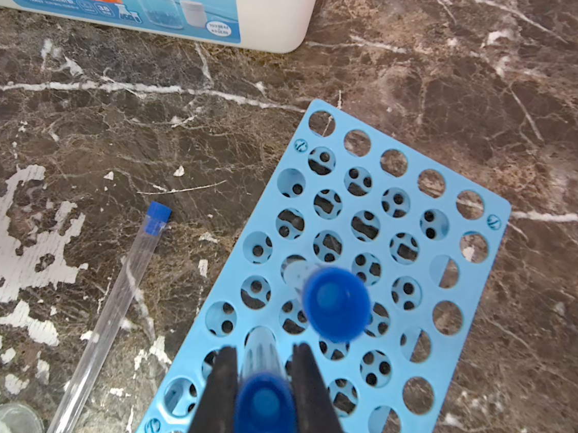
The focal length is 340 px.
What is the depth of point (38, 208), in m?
0.251
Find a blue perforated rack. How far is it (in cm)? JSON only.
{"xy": [378, 211], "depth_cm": 19.4}
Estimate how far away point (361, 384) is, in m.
0.174
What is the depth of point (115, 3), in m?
0.242
